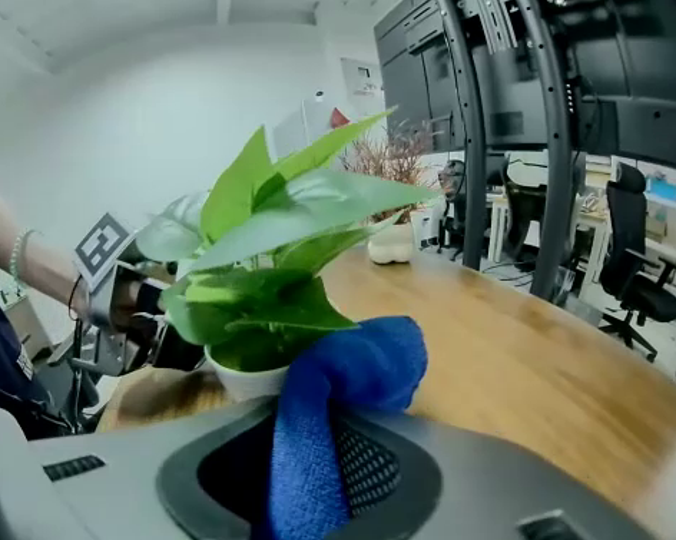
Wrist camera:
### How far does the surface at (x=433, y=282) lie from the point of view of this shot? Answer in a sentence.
The surface at (x=433, y=282) appears at a camera distance of 0.364 m.

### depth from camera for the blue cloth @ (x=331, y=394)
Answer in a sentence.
The depth of the blue cloth @ (x=331, y=394) is 0.094 m.

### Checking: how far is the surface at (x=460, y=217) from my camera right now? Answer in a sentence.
From where the picture was taken, the surface at (x=460, y=217) is about 2.283 m away.

